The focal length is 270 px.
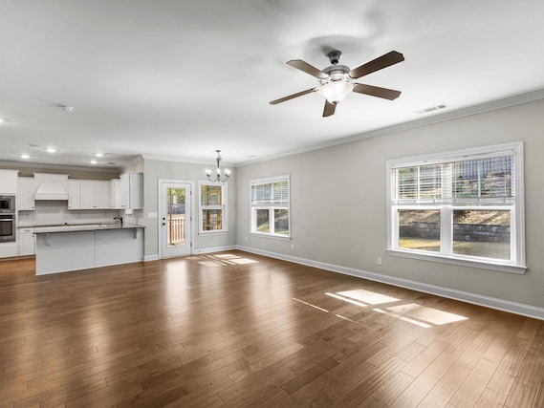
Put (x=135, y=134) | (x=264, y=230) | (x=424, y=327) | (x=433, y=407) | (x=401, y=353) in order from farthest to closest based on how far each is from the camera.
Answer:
(x=264, y=230) → (x=135, y=134) → (x=424, y=327) → (x=401, y=353) → (x=433, y=407)

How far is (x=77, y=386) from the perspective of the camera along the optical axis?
2106 millimetres

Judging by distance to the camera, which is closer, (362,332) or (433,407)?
(433,407)

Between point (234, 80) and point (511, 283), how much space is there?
415cm

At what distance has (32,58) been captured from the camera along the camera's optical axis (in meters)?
2.44

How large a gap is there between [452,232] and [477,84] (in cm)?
203

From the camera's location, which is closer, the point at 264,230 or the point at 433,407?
the point at 433,407

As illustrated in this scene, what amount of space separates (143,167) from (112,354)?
5222mm

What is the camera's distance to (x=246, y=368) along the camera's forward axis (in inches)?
91.6

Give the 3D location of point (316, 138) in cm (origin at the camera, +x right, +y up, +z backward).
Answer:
(88, 129, -536)

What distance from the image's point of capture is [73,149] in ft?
20.2

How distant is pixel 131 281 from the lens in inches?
197

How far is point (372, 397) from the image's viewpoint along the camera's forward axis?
1.96 m

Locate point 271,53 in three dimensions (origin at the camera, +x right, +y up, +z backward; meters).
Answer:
(-0.01, 1.31, -2.40)

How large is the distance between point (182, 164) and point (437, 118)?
5995 mm

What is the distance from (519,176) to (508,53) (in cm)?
166

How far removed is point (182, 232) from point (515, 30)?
725cm

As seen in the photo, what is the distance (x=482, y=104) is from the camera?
3.58m

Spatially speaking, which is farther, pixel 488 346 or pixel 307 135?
pixel 307 135

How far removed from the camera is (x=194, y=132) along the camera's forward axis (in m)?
4.88

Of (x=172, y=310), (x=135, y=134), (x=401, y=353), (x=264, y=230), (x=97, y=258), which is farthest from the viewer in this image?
(x=264, y=230)

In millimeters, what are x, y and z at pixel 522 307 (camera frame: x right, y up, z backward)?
(3084, -1270, -3341)

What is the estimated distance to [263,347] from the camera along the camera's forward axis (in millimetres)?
2667
